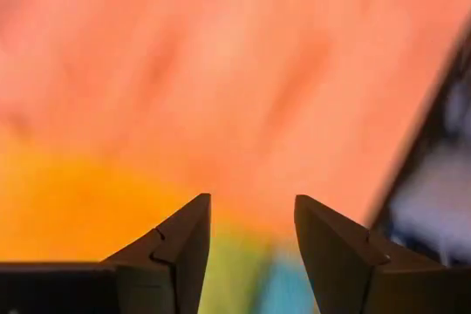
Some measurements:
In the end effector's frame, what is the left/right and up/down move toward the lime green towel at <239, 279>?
0.5 cm to the left; 11.7 cm down

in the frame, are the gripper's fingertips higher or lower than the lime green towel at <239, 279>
higher

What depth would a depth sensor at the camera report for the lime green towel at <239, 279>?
23.3 cm

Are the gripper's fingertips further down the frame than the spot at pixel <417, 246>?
no

